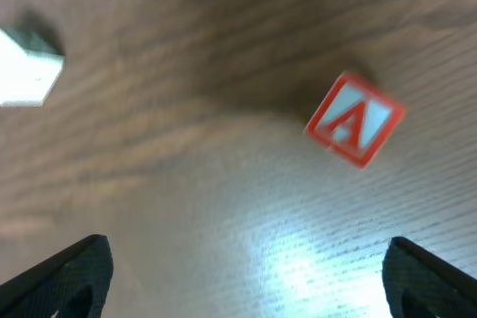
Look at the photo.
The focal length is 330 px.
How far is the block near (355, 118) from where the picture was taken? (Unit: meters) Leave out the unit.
0.133
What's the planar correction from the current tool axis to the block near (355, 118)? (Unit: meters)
0.046 right / 0.021 up
